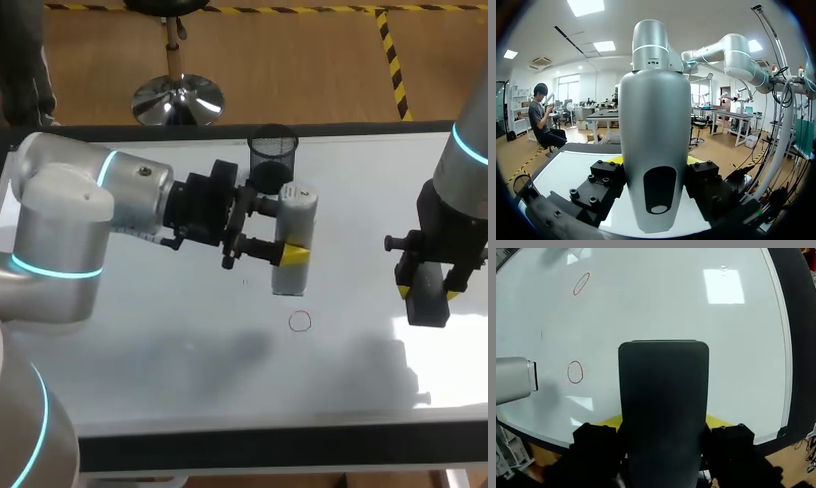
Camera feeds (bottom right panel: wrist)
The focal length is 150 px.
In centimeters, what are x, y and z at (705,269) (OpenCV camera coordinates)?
(7.4, -14.7, 19.0)

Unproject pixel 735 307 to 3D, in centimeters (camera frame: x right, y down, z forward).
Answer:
(11.6, -8.8, 19.2)

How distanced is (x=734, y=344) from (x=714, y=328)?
0.123 feet

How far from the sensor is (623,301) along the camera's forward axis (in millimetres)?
212

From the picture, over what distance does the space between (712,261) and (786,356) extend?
0.198 metres

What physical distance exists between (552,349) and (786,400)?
435 mm

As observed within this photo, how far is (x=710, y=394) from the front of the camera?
0.696ft

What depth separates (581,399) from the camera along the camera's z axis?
0.242 metres

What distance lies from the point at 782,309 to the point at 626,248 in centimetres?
28.7

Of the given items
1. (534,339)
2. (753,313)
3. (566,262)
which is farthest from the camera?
(534,339)

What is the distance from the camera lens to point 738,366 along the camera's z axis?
20.2cm

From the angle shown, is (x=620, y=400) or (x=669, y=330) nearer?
(x=669, y=330)

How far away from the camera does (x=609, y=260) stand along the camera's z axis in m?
0.206

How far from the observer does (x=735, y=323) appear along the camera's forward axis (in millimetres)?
195

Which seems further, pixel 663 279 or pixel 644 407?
pixel 663 279

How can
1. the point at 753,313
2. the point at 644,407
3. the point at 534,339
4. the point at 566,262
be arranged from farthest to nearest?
1. the point at 534,339
2. the point at 566,262
3. the point at 753,313
4. the point at 644,407

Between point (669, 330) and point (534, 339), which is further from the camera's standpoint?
point (534, 339)

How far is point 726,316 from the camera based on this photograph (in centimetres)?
19.5

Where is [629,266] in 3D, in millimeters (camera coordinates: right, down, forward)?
(-44, -161, 204)

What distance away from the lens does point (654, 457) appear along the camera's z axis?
0.088 m

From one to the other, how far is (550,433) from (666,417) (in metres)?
0.334

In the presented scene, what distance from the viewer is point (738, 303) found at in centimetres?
19.0

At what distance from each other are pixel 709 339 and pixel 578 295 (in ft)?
0.739
